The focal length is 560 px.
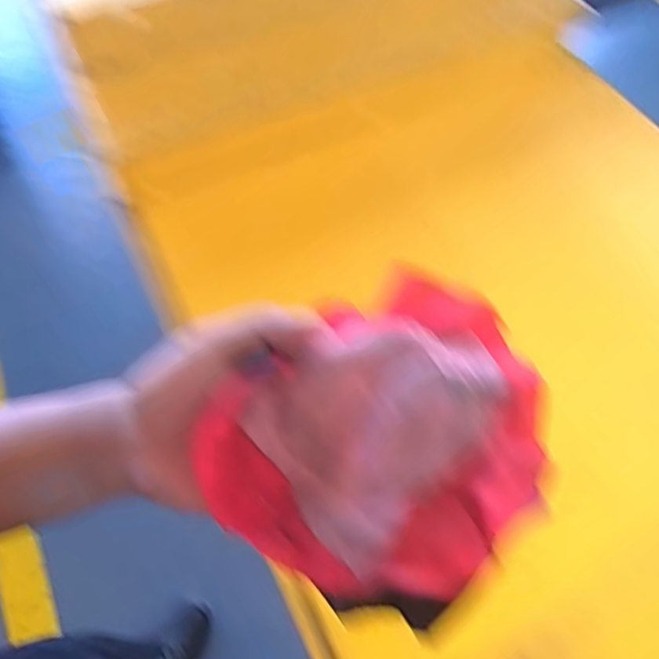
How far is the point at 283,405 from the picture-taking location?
27.7 centimetres

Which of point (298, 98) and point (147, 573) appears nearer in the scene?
point (298, 98)

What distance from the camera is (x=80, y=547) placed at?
130.2 cm

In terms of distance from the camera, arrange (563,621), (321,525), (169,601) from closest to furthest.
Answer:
1. (321,525)
2. (563,621)
3. (169,601)

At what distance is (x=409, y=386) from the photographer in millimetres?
270

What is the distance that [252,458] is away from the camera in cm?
26.9

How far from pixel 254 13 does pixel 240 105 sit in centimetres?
7.3

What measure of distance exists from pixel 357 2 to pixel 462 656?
495 mm

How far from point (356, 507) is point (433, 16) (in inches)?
17.81

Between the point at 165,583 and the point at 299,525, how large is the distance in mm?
1215

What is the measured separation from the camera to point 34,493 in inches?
12.50

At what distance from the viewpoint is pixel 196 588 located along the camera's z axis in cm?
131.2

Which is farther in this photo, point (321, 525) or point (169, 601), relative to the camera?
point (169, 601)

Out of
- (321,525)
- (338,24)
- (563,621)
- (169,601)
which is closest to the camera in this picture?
(321,525)

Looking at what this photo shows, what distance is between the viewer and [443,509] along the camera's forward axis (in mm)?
248

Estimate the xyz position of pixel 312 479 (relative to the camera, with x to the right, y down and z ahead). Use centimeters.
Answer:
(-0.8, 7.2, 26.9)

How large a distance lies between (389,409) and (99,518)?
1.25 meters

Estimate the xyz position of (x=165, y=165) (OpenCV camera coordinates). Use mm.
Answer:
(-141, -142, 487)

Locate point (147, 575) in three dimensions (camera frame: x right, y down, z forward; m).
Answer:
(-0.424, 0.572, 1.312)

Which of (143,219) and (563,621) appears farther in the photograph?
(143,219)

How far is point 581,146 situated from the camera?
55.5 cm

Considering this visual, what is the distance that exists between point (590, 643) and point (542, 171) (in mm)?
415

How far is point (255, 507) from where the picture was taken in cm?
27.0
